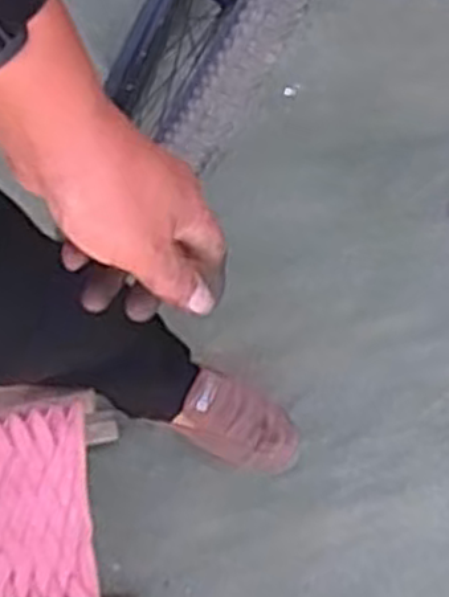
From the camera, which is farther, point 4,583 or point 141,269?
point 4,583

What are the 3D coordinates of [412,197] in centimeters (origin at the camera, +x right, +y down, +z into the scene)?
(25.0, -13.5, 131.2)

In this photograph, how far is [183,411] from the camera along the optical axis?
1.129 meters

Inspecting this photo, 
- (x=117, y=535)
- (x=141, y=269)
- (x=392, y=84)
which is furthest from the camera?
(x=392, y=84)

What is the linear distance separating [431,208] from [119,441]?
19.95 inches

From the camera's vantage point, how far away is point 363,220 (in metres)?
1.297

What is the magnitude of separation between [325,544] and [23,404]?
1.537ft

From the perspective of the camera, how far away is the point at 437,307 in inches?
50.04

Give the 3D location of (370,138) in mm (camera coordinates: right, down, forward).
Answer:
(198, -218, 1331)

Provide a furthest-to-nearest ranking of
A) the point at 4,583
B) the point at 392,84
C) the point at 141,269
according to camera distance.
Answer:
1. the point at 392,84
2. the point at 4,583
3. the point at 141,269

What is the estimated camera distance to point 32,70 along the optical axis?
415 millimetres

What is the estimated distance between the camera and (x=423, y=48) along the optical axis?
1371 mm

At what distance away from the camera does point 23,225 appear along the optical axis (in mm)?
701

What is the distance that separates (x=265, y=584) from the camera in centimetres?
120.0

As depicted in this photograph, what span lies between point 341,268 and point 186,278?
2.610 ft

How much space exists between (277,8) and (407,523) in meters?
0.722

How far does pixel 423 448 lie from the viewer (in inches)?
48.71

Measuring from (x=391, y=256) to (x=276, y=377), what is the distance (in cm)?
22.2

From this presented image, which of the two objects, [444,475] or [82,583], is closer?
[82,583]

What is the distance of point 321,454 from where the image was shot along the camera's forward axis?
1231 millimetres

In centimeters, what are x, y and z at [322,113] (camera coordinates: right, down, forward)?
(13.4, -25.4, 133.6)

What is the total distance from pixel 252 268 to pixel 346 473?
0.278 m

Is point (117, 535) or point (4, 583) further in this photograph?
point (117, 535)
